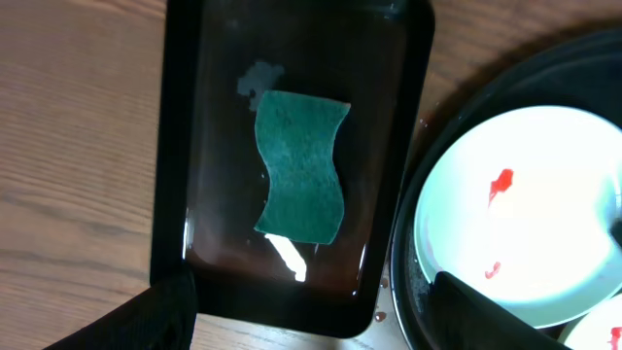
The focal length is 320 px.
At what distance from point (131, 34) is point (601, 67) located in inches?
14.97

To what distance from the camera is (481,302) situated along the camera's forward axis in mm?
72

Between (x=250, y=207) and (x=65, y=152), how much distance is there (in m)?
0.18

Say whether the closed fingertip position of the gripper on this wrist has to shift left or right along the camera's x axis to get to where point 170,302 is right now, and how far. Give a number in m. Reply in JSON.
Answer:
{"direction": "left", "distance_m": 0.035}

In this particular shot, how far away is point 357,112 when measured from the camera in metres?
0.27

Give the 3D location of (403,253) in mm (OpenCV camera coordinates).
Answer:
(78, 66, 269)

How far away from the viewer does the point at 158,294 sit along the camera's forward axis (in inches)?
2.98

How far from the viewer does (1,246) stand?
12.09 inches

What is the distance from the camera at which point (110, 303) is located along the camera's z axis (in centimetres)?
31.1

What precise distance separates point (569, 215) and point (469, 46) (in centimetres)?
16.4

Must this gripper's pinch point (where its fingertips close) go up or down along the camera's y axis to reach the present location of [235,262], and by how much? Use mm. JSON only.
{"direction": "down", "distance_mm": 46}

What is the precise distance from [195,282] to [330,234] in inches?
5.34

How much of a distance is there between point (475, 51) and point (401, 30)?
0.203 feet

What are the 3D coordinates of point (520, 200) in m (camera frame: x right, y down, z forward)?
(0.174, 0.021, 0.262)

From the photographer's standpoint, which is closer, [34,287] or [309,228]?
[309,228]

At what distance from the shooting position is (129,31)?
0.869 feet

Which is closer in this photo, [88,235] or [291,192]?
[291,192]

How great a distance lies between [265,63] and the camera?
26.2 centimetres

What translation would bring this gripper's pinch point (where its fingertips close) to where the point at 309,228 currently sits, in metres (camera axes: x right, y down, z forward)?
(-0.002, 0.009, 0.159)

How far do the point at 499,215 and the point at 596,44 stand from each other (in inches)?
5.64

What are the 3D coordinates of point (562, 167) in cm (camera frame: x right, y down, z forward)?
(20.3, -0.7, 25.5)

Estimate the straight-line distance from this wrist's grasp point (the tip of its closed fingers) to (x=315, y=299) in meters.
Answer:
0.21

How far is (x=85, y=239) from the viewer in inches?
11.83

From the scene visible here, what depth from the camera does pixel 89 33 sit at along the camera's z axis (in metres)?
0.27
